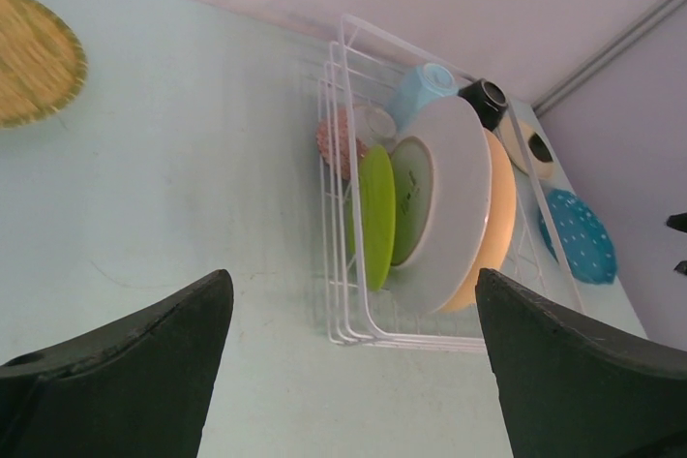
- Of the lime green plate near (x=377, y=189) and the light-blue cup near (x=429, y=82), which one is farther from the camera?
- The light-blue cup is the farther one.
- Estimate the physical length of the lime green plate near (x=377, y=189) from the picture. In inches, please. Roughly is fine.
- It's about 5in long.
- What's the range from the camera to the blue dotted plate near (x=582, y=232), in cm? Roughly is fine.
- 80cm or so.
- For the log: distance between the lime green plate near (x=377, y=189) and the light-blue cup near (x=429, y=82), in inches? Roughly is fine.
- Roughly 8in.
